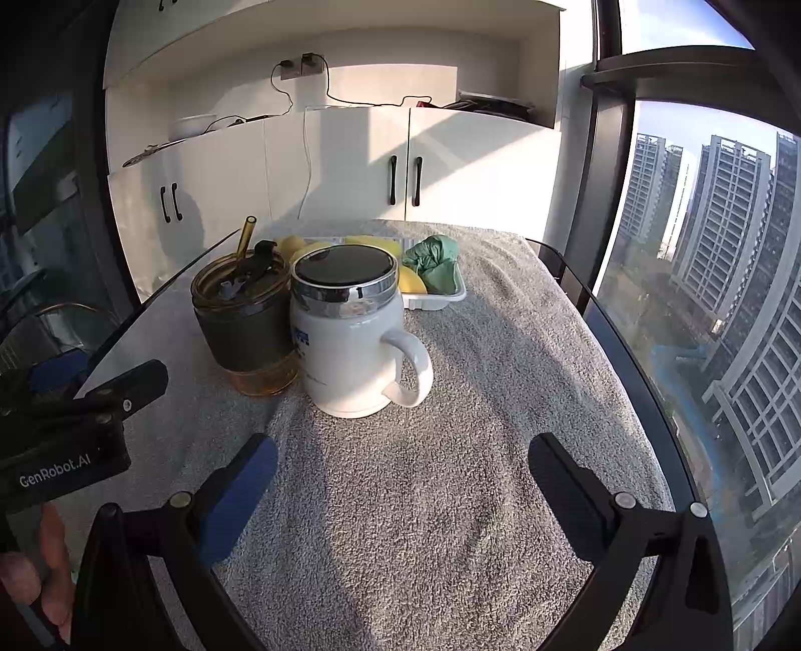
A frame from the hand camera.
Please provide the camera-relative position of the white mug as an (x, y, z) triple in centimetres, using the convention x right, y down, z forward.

[-3.3, -0.5, 19.9]

